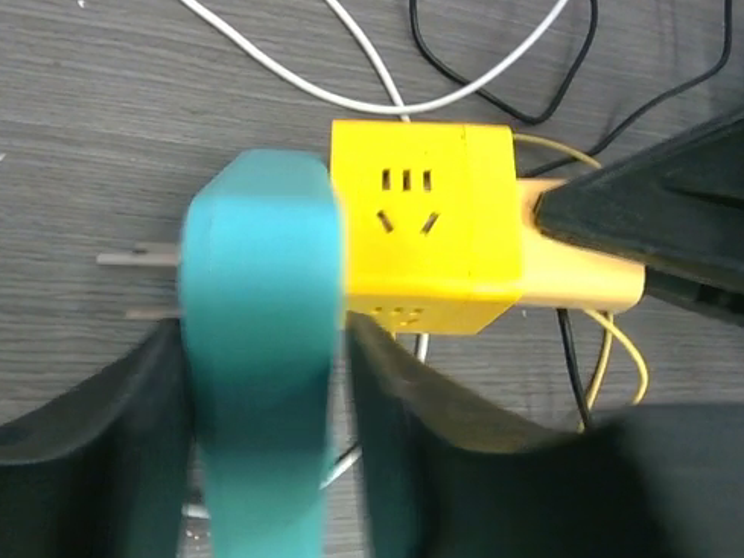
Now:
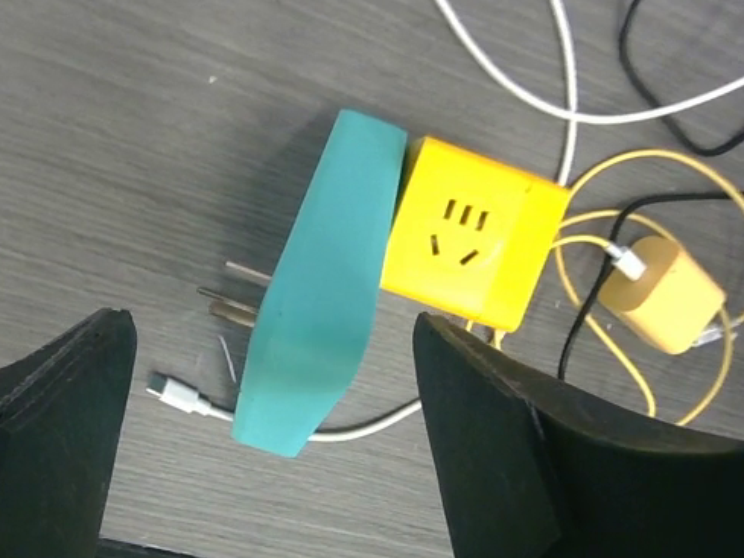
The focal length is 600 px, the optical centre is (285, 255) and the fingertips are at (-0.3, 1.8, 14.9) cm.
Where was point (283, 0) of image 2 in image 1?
[62, 62]
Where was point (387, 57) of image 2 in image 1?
[193, 95]
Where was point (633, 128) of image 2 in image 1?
[459, 110]
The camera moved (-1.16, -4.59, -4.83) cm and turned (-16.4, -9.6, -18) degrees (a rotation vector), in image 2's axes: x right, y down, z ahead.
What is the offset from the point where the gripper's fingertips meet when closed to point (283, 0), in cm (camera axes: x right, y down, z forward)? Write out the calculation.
In image 1: (62, 62)
Lens distortion: small
Without the rotation = (62, 62) rotated by (16.4, 9.6, 18) degrees = (250, -192)
Shift in y = -192 - 0 = -192 px
Pixels from centre = -192 - 255 = -447 px
Depth = (focal length * move down - pixels from centre * move ahead) / shift = (600 * (-4.59) - (-447) * (-4.83)) / (-192) = (-2754 - 2159.01) / (-192) = -4913.01 / (-192) = 25.6 cm
Right of the camera = (x - centre x) * depth / focal length = (283 - 285) * 25.6 / 600 = -0.1 cm
Down from the camera = (y - centre y) * depth / focal length = (0 - 255) * 25.6 / 600 = -10.9 cm
Offset = (right, down, depth) - fingertips = (-0.1, -10.9, 25.6) - (-0.3, 1.8, 14.9) = (0.2, -12.7, 10.7) cm
Between the fingers? no
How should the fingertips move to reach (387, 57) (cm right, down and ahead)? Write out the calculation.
In image 1: (193, 95)
Lens distortion: small
Without the rotation = (193, 95) rotated by (16.4, 9.6, 18) degrees = (378, -114)
Shift in y = -114 - 57 = -171 px
Pixels from centre = -114 - 255 = -369 px
Depth = (focal length * move down - pixels from centre * move ahead) / shift = (600 * (-4.59) - (-369) * (-4.83)) / (-171) = (-2754 - 1782.27) / (-171) = -4536.27 / (-171) = 26.5 cm
Right of the camera = (x - centre x) * depth / focal length = (387 - 285) * 26.5 / 600 = 4.5 cm
Down from the camera = (y - centre y) * depth / focal length = (57 - 255) * 26.5 / 600 = -8.7 cm
Offset = (right, down, depth) - fingertips = (4.5, -8.7, 26.5) - (-0.3, 1.8, 14.9) = (4.8, -10.5, 11.6) cm
Between the fingers? no
